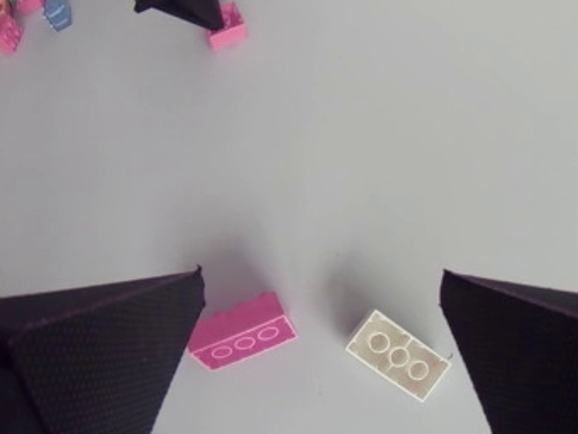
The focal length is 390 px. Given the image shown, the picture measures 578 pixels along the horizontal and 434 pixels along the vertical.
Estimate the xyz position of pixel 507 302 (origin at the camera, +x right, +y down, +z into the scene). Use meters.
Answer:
(0.047, 0.020, 0.074)

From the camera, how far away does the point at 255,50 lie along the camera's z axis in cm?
29.8

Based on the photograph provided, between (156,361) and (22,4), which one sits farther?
(22,4)

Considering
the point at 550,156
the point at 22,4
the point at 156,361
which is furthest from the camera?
the point at 22,4

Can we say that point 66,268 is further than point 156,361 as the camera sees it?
Yes

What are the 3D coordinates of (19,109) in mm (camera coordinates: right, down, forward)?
(-269, -97, 302)

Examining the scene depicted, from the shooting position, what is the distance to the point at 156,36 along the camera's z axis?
0.308 metres

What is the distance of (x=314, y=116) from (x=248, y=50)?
0.084 m

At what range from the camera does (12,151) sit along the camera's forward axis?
29.2 centimetres

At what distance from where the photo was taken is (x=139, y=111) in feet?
0.956

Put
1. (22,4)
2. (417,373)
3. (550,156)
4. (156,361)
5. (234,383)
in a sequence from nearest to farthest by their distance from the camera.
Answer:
1. (156,361)
2. (417,373)
3. (234,383)
4. (550,156)
5. (22,4)

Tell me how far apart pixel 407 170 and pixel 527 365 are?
219 mm

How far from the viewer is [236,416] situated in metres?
0.240

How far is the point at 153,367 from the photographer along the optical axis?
0.087m

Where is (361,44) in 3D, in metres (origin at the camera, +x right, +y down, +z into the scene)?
(0.059, -0.143, 0.295)

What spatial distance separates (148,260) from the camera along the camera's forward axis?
10.44 inches

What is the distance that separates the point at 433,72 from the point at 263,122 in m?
0.146

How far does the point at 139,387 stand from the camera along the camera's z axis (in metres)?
0.080

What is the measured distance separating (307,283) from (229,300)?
0.054 m

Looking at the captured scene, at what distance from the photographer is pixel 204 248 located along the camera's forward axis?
265mm

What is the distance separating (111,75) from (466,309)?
32.9cm

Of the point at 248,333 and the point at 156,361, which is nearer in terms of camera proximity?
the point at 156,361

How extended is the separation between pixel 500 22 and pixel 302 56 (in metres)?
0.200
